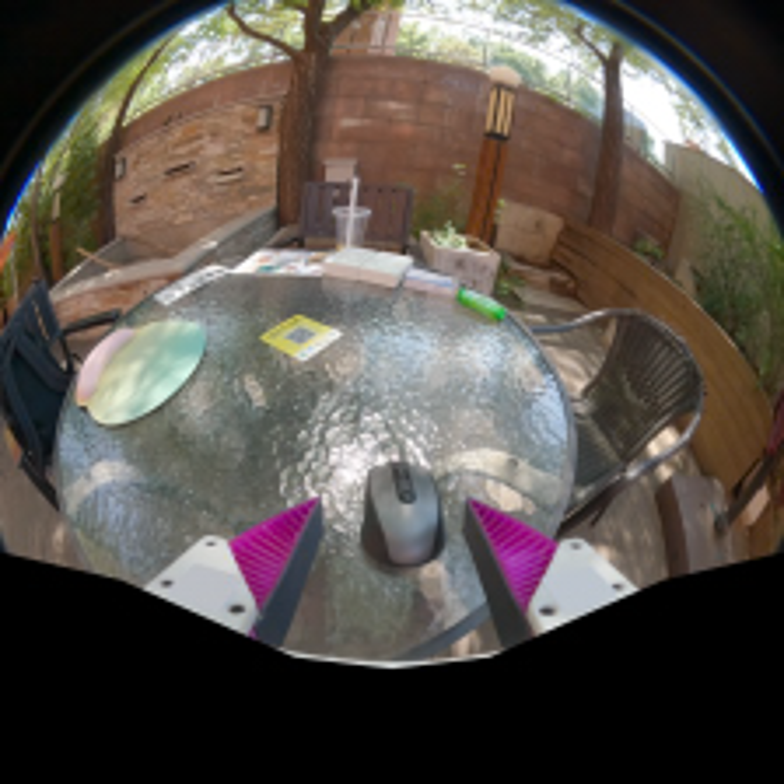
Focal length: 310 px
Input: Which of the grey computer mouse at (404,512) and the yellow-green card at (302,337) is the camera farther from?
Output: the yellow-green card
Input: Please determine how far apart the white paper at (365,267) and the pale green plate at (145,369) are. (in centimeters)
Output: roughly 42.4 cm
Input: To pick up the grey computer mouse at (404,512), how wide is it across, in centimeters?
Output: roughly 5.2 cm
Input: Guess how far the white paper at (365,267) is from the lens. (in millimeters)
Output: roughly 549 mm
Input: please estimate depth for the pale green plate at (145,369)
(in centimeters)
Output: roughly 31.6 cm
